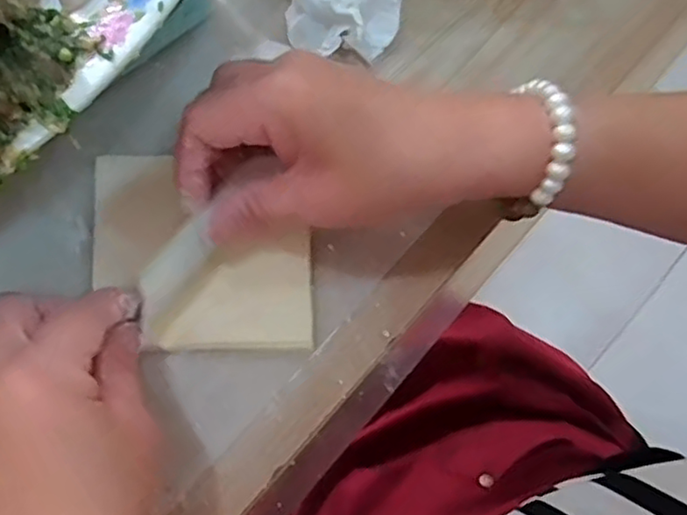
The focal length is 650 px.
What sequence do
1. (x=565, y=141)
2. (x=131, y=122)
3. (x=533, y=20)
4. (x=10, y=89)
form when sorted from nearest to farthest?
1. (x=10, y=89)
2. (x=565, y=141)
3. (x=131, y=122)
4. (x=533, y=20)

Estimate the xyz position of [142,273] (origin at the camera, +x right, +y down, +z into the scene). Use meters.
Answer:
(-0.093, 0.008, 0.290)

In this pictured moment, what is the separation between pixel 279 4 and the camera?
349 millimetres

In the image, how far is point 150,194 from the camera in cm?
29.7

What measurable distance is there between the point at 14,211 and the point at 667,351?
707 mm

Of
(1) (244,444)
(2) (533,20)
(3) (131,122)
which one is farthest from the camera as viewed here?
(2) (533,20)

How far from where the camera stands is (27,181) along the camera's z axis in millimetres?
303

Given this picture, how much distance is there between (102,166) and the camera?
303 mm

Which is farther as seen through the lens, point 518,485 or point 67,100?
point 518,485

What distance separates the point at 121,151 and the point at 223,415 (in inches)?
5.48

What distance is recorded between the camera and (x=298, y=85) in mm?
246

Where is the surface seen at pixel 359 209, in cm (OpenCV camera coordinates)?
(0.6, -1.9, 26.6)

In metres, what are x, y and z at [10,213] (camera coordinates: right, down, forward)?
(-0.161, -0.021, 0.299)

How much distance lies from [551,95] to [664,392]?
2.022 feet

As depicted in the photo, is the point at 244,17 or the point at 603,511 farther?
the point at 244,17

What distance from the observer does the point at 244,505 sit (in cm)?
27.6

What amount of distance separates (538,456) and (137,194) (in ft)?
0.941

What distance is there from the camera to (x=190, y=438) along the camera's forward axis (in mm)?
281

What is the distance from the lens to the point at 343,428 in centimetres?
29.5

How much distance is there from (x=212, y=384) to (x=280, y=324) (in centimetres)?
4.1

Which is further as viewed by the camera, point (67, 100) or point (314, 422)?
point (314, 422)

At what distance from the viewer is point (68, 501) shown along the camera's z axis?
0.199 metres

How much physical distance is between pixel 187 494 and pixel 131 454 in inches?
2.73
